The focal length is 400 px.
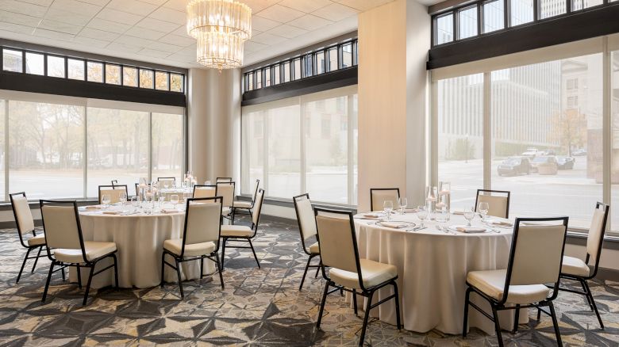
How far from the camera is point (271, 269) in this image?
545cm

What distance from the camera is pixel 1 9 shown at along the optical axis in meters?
6.82

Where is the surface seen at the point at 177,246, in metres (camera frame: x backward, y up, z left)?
(-4.36, -0.79, 1.43)

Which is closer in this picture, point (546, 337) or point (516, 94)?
point (546, 337)

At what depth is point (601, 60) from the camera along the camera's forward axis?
201 inches

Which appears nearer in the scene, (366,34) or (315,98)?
(366,34)

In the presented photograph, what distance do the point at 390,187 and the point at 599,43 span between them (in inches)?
132

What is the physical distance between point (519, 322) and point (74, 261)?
427 centimetres

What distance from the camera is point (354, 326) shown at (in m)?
3.53

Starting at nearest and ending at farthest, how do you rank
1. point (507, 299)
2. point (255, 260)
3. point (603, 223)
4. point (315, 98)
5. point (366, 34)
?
1. point (507, 299)
2. point (603, 223)
3. point (255, 260)
4. point (366, 34)
5. point (315, 98)

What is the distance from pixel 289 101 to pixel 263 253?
176 inches

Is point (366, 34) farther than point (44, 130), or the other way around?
point (44, 130)

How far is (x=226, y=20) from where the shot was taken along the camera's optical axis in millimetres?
5320

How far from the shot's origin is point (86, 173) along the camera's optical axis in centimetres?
998

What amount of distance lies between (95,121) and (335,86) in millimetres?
6084

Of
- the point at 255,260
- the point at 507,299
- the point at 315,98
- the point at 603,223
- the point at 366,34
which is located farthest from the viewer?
the point at 315,98

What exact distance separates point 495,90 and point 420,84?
1145 mm

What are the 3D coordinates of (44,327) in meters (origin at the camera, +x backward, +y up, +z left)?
(-3.50, -1.34, 2.30)

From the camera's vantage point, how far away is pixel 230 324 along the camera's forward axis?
11.8 feet

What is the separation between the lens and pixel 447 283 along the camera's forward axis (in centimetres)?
328

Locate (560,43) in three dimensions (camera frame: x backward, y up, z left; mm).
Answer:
(-5363, 1729, -3346)

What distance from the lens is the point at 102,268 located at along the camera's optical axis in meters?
4.57

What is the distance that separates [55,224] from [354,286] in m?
3.05
